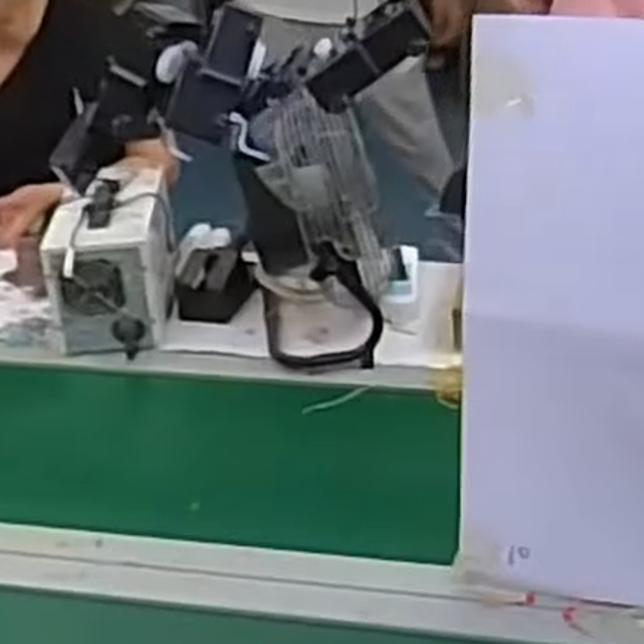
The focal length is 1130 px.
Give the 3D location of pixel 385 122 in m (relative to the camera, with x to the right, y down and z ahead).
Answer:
(0.141, -0.439, 2.485)

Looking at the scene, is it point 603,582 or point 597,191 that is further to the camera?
point 603,582

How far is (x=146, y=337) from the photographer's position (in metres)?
1.414

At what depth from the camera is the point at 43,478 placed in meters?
1.302

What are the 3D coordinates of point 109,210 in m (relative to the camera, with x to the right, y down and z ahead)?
(-0.265, -0.139, 1.431)

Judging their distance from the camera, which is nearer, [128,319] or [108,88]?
[108,88]

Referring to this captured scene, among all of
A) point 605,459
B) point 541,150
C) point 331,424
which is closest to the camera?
point 541,150

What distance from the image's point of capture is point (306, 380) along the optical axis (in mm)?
1365

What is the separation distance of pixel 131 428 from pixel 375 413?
28.4 centimetres

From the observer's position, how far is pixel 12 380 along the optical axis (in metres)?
1.336

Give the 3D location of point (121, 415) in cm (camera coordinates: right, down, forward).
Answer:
(-23.1, 10.8, 132.6)

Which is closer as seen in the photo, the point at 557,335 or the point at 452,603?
the point at 557,335

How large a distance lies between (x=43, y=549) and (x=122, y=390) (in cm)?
26.4

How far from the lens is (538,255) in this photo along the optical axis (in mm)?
865

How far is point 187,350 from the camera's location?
1421 millimetres

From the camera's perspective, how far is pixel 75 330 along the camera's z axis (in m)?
1.416

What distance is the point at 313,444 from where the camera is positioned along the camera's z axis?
127.3cm

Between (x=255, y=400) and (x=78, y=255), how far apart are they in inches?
11.09

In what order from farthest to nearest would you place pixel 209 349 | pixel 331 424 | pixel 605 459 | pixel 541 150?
pixel 209 349, pixel 331 424, pixel 605 459, pixel 541 150

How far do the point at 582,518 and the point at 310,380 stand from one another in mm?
487

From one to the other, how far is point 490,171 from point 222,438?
56.1 cm

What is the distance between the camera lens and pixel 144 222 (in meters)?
1.403

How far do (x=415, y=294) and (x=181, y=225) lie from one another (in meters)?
0.459
